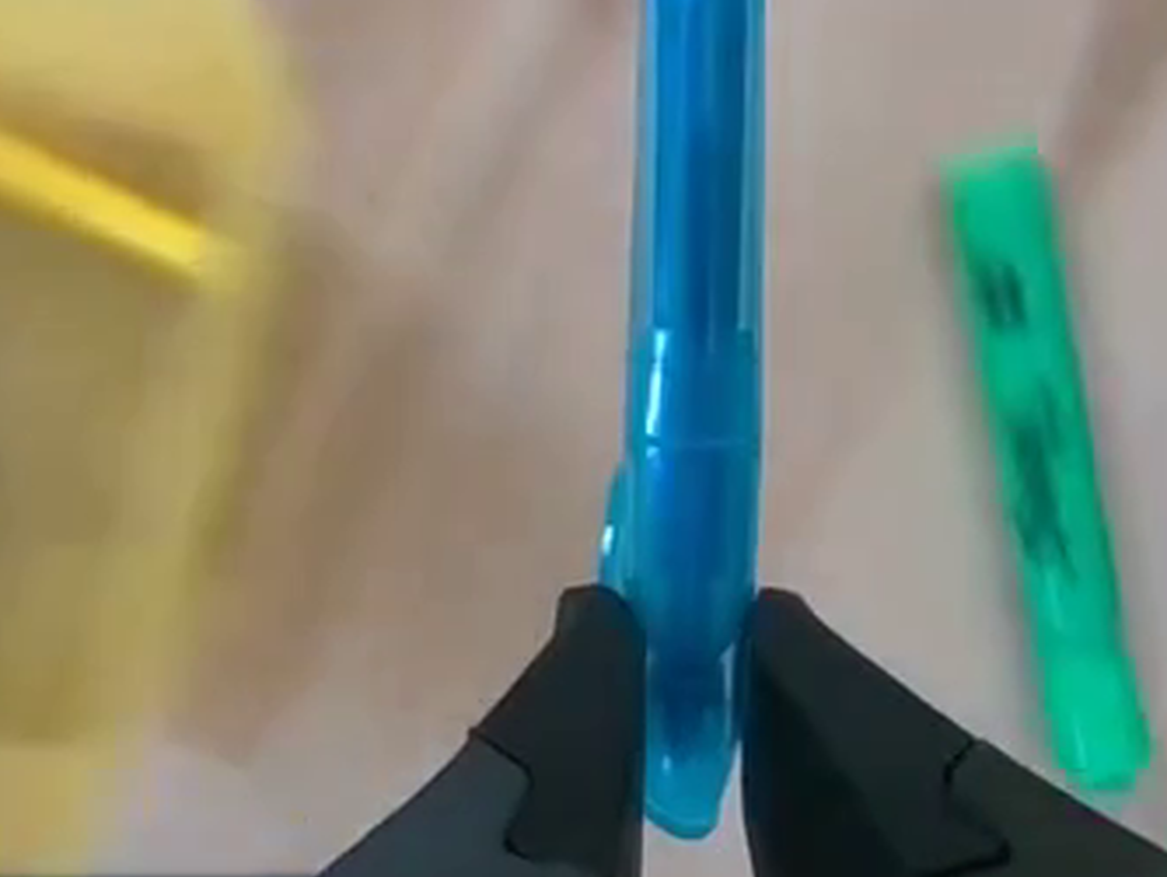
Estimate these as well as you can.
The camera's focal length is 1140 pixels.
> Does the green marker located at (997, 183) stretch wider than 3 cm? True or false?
false
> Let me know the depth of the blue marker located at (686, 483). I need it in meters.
0.098 m
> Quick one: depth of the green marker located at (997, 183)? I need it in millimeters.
213 mm
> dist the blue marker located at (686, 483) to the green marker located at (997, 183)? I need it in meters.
0.144 m
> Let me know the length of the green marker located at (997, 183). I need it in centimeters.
12.3 cm
